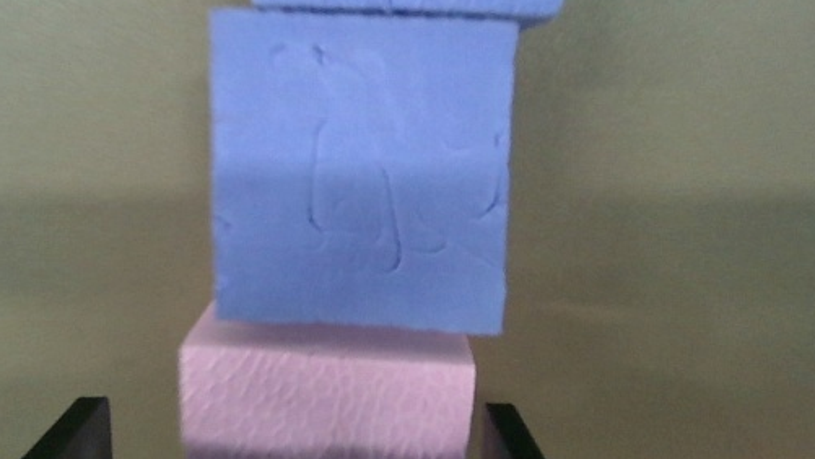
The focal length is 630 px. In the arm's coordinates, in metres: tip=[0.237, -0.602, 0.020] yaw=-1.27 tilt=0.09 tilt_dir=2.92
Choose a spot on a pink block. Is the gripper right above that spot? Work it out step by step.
Pink block: at (326, 456)
Where the gripper would land: (297, 434)
Error right in the image ≈ 0.009 m
Error up in the image ≈ 0.010 m, ignoring height (the point only appears below the landing spot because of the viewpoint)
Image right, in the arm's axes = (cos(yaw), sin(yaw)) = (cos(-1.27), sin(-1.27)) = (0.296, -0.955)
Image up, in the arm's axes = (-sin(yaw), cos(yaw)) = (0.955, 0.296)
Move = error right × image right + error up × image up = 0.009 × (0.296, -0.955) + 0.010 × (0.955, 0.296) = (0.012, -0.006) m
New position = tip + move = (0.237, -0.602) + (0.012, -0.006) = (0.249, -0.608) m
Length of the move = √(0.012² + (-0.006)²) = 0.013 m
Lined up (within 0.02 m)? 0.013 < 0.02, so yes
